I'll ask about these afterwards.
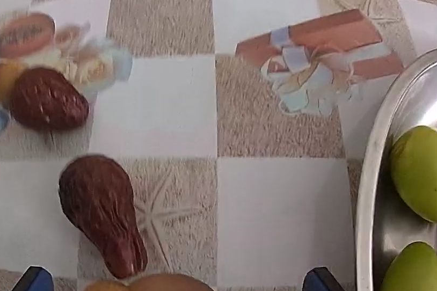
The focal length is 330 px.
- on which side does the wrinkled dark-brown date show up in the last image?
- left
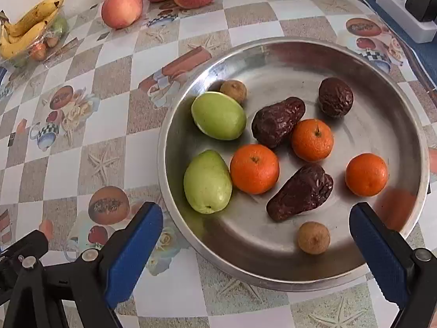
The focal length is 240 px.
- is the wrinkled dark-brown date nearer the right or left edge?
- right
